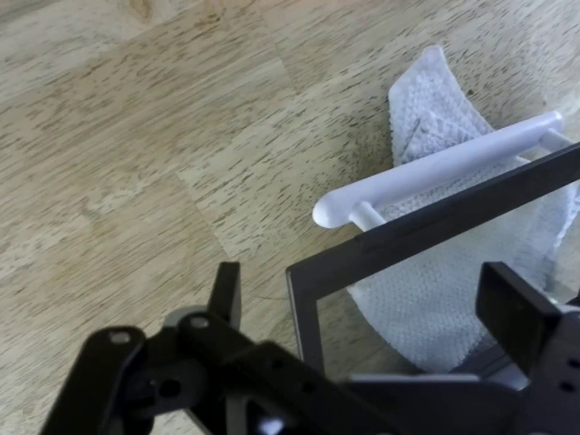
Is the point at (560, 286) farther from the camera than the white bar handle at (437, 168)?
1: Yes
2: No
1
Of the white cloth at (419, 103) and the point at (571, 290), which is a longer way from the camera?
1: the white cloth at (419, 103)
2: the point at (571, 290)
2
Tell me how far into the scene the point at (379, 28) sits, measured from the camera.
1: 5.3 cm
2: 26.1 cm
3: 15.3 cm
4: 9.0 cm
2
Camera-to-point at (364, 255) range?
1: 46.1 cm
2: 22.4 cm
2
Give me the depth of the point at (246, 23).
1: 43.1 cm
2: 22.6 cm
2
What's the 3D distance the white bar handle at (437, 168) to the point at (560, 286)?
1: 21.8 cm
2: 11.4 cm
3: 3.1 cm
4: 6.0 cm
1
